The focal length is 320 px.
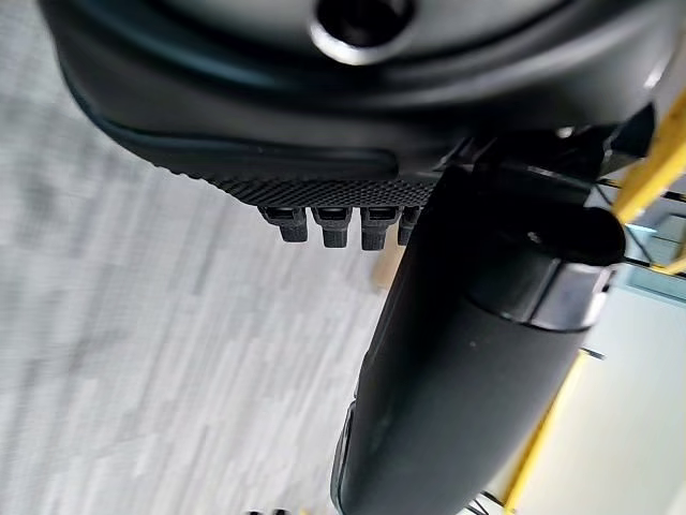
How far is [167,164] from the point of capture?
0.066 metres

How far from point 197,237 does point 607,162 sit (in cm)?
84.5

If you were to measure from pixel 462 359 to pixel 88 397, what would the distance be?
90.5cm

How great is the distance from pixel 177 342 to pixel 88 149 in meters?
0.490

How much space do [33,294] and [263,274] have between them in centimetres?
53.8

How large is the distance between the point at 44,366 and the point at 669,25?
86.6cm

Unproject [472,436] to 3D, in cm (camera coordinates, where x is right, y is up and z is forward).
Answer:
(2.4, -3.4, 6.8)

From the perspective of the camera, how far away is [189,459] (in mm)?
1043

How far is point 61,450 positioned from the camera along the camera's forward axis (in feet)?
2.245

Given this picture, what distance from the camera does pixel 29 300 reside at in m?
0.549

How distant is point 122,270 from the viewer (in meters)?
0.661

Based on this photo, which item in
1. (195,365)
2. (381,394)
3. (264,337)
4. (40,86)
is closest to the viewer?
(381,394)

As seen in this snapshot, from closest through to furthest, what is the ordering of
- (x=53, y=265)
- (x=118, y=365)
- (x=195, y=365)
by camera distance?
(x=53, y=265) < (x=118, y=365) < (x=195, y=365)

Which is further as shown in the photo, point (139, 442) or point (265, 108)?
point (139, 442)

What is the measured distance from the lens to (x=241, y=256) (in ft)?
3.023

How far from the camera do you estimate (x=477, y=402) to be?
6.5 cm

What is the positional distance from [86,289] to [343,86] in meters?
0.772

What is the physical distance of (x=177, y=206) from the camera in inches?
27.89

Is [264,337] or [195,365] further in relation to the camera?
[264,337]

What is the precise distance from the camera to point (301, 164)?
0.203ft

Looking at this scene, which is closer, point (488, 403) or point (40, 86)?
point (488, 403)

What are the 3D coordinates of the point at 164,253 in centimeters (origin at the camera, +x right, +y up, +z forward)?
(-43.1, 4.2, 72.2)

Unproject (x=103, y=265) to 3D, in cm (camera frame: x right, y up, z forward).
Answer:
(-49.2, 1.4, 62.7)
